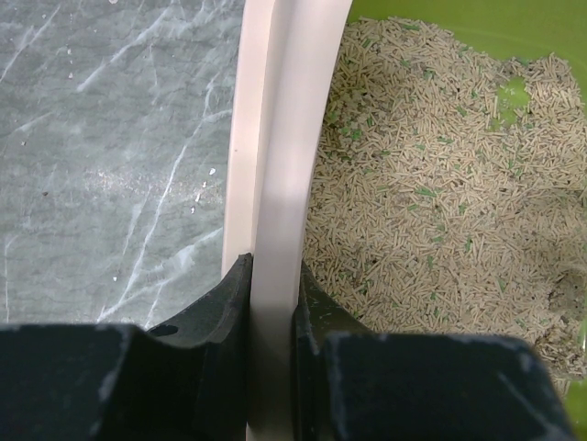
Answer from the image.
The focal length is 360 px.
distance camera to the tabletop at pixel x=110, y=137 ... 0.236 m
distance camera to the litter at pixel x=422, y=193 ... 0.239 m
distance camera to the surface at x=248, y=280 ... 0.113 m
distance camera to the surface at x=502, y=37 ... 0.243 m
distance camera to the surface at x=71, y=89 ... 0.234 m
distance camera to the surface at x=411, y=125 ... 0.240 m
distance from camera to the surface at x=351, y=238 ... 0.233 m
